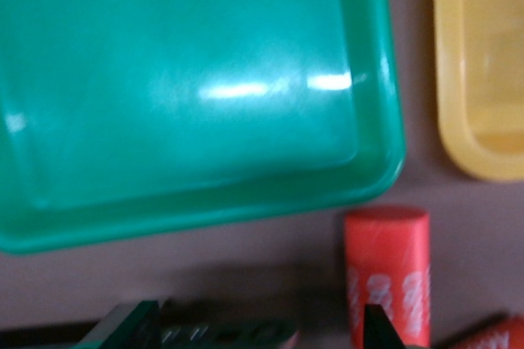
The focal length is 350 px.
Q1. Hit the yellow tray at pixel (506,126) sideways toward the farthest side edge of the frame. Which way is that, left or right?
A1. left

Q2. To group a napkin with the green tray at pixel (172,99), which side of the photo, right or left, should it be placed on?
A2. left

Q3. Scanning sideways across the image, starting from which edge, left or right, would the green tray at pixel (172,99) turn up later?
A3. right

